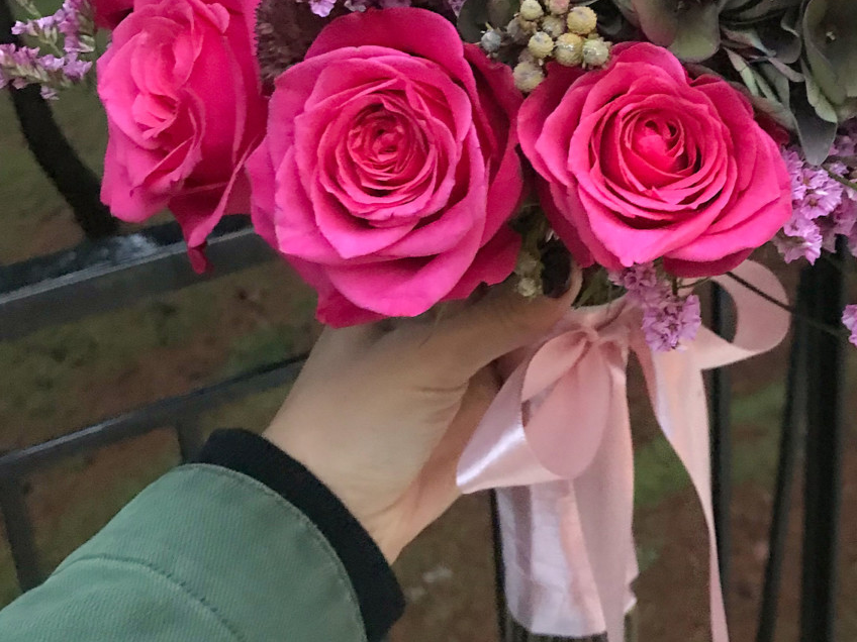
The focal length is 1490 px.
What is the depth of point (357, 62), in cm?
35.2
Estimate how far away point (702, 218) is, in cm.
34.8
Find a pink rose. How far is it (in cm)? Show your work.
Pixel: (390, 167)
Opposite edges: (380, 316), (399, 9)
Size in pixels = √((399 - 380)² + (316 - 9)²) = 308 px
Real size ≈ 7.3 cm
Distance = focal length · real size / size in pixels = 1490 · 7.3 / 308 = 35.3 cm
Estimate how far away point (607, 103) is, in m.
0.35
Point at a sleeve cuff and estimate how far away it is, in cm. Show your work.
Pixel: (320, 516)
Opposite edges: (228, 429), (403, 611)
Size in pixels = √((403 - 228)² + (611 - 429)²) = 252 px
Real size ≈ 7.7 cm
Distance = focal length · real size / size in pixels = 1490 · 7.7 / 252 = 45.5 cm
